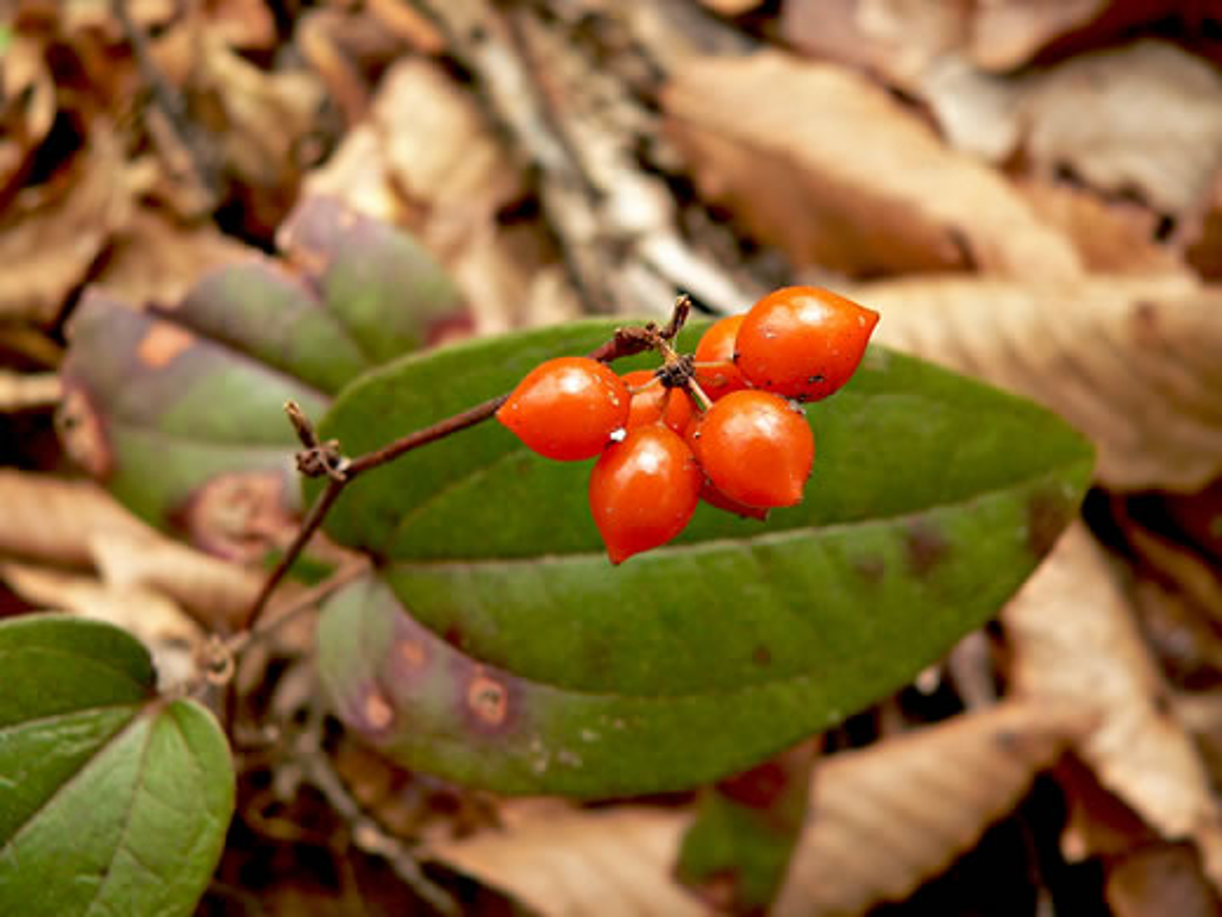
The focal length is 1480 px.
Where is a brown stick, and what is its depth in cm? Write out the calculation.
Position in the image: (407, 443)
Opposite edges: (243, 617), (685, 297)
Span in pixels = sqrt((685 - 243)^2 + (617 - 297)^2) = 546 px
Real span ≈ 5.0 cm
Depth = focal length * real span / span in pixels = 1480 * 5.0 / 546 = 13.6 cm
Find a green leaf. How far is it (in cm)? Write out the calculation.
Position in the image: (696, 598)
Opposite edges: (337, 612), (1070, 513)
Span in pixels = sqrt((1070 - 337)^2 + (612 - 513)^2) = 740 px
Real span ≈ 7.5 cm
Depth = focal length * real span / span in pixels = 1480 * 7.5 / 740 = 15.0 cm
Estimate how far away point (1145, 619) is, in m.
0.202
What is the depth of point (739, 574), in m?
0.149
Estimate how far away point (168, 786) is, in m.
0.144
